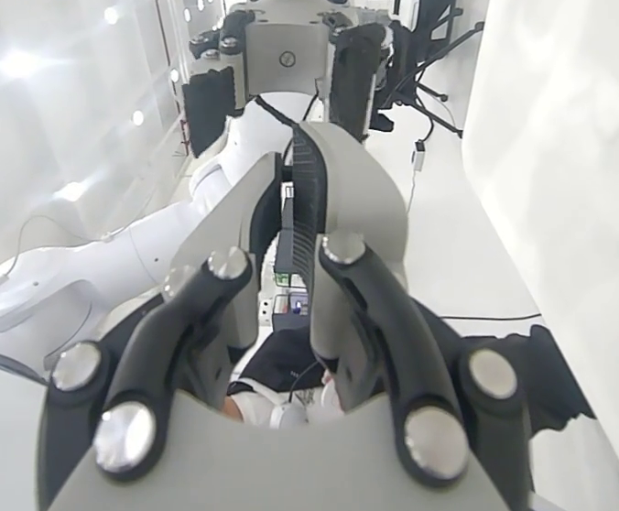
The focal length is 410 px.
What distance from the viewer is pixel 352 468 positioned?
0.068 m

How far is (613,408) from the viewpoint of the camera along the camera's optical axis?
0.302m

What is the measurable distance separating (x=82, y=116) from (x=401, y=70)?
4.597 meters

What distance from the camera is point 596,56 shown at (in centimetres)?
27.0

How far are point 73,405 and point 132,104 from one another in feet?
22.380

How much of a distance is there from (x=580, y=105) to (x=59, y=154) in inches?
227.52

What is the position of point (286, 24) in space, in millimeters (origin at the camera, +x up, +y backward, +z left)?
(115, -182, 11)

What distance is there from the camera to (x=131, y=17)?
5.442 metres

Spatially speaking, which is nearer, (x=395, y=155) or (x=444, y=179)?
(x=444, y=179)

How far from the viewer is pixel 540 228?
36.4 centimetres

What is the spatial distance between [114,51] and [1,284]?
6185 mm

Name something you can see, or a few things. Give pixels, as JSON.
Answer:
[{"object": "thin black plastic zip tie", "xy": [279, 112]}]

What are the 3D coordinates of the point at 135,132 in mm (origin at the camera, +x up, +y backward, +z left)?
(1973, -6095, 2805)

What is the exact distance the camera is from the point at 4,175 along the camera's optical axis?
14.068 ft

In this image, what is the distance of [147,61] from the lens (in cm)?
599.1

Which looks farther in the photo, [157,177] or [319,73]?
[157,177]

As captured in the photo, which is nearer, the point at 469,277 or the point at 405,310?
the point at 405,310

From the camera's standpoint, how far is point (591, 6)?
0.874ft
